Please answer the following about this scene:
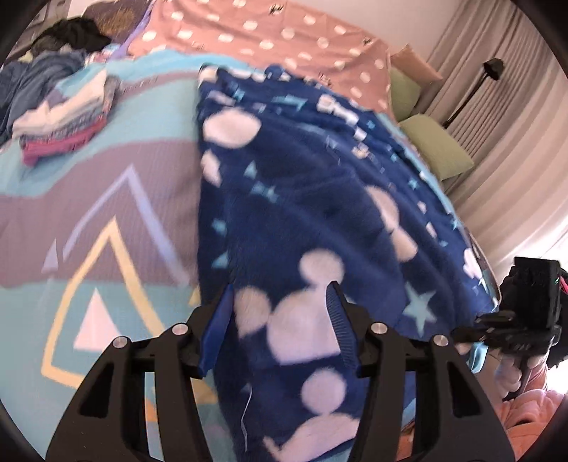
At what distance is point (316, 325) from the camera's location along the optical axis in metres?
0.12

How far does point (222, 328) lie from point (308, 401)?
0.223 ft

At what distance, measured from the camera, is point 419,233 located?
0.695 feet

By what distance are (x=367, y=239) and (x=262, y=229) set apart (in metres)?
0.09

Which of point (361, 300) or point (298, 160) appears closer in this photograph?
point (361, 300)

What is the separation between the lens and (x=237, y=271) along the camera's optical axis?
0.13 metres

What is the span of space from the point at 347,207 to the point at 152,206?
0.534 feet

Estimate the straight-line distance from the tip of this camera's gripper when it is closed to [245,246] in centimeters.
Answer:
3.5

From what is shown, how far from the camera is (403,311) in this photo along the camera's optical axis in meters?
0.15

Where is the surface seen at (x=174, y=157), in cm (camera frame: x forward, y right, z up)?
(19.4, -11.0, 7.5)

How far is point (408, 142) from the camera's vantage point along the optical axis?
2.375ft

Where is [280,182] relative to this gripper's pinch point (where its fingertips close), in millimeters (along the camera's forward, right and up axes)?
(46, -1, 75)

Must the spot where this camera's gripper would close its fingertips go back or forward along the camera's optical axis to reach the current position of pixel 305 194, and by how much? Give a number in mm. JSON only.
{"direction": "forward", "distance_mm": 44}

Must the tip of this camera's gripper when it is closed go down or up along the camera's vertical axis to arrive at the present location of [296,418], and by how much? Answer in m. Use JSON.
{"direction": "down", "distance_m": 0.069}

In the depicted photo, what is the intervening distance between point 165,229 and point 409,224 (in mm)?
239

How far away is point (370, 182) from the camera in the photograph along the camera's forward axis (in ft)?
0.78

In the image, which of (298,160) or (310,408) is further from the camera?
(298,160)

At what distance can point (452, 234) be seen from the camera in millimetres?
269

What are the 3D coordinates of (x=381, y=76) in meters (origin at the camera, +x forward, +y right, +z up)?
(0.976, 0.602, 0.942)

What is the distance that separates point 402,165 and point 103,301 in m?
0.45

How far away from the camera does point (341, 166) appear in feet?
0.74

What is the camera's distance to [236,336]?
11.0 cm

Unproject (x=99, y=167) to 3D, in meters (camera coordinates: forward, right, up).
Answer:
(0.162, -0.192, 0.068)

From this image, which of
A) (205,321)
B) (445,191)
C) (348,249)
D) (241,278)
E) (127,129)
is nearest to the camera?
(205,321)

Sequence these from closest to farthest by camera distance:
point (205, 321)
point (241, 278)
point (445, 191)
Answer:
point (205, 321), point (241, 278), point (445, 191)

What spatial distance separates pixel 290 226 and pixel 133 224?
120 mm
